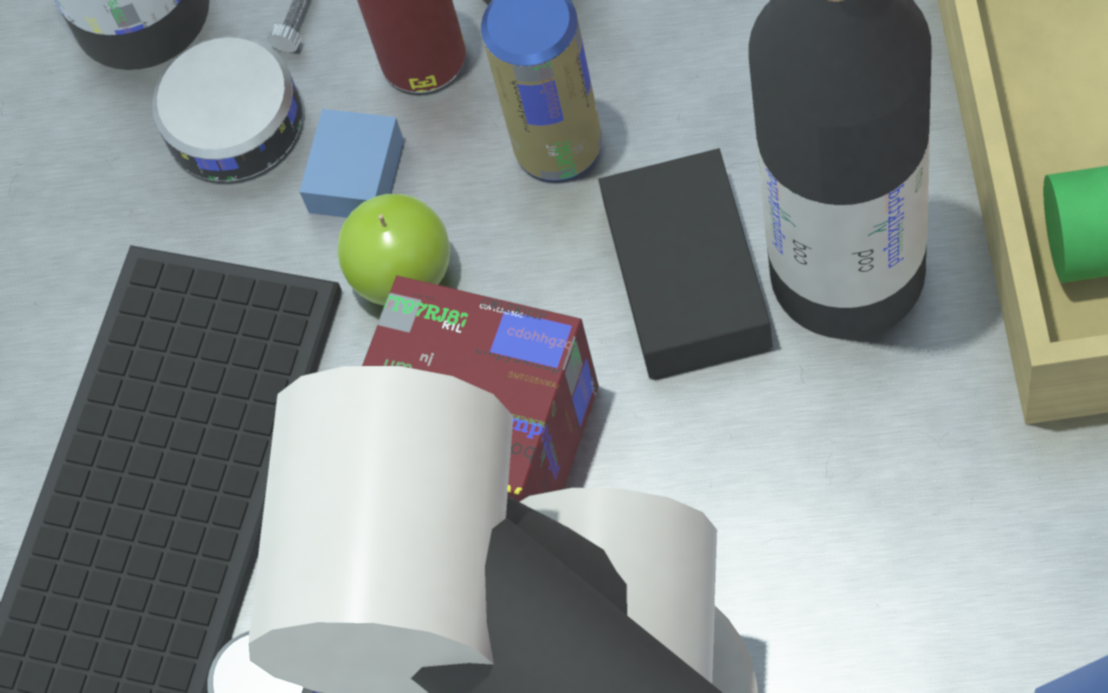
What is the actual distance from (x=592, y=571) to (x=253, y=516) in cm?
29.7

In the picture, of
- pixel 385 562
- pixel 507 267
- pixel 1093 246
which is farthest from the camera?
pixel 507 267

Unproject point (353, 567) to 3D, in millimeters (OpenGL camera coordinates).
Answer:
(-82, -91, -1009)

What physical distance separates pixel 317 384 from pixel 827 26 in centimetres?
29.1

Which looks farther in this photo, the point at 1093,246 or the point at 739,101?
the point at 739,101

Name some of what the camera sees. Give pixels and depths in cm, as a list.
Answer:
- keyboard [159, 478]: 136.7 cm
- block [350, 161]: 143.0 cm

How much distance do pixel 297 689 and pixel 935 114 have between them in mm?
519

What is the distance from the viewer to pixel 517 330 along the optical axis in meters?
1.300

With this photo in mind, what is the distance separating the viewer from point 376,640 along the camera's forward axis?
1.018 metres

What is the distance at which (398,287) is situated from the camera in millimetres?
1321

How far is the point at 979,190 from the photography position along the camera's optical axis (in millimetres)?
1386

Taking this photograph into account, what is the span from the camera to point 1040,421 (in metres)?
1.333

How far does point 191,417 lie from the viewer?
1.381 metres

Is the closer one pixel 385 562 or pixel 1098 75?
pixel 385 562

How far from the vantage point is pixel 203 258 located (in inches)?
56.28

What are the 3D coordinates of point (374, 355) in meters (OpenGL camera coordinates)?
(-0.096, -0.005, -1.305)

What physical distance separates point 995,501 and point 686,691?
1.057 ft

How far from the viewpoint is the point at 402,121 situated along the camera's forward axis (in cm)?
146.8
